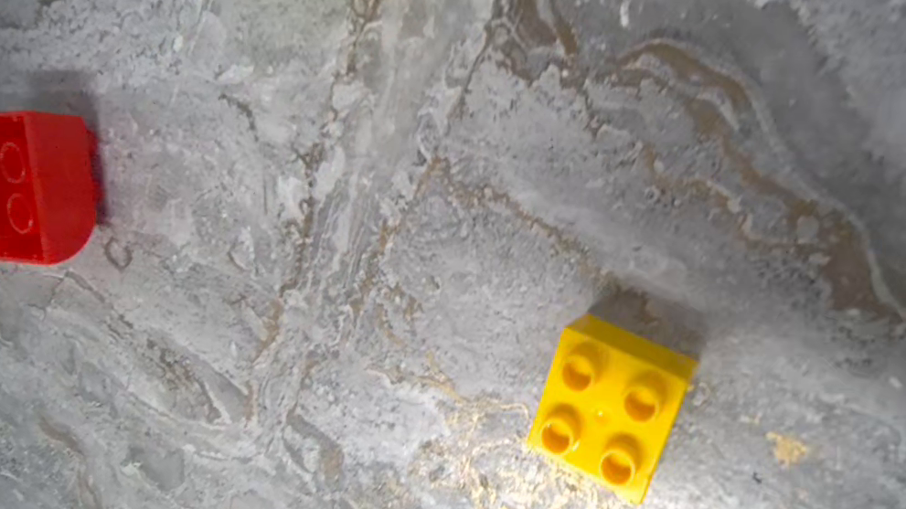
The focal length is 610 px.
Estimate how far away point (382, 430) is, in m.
0.198
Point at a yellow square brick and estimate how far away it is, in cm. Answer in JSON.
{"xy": [618, 381], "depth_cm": 14.4}
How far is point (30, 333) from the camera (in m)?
0.257
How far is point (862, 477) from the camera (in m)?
0.147
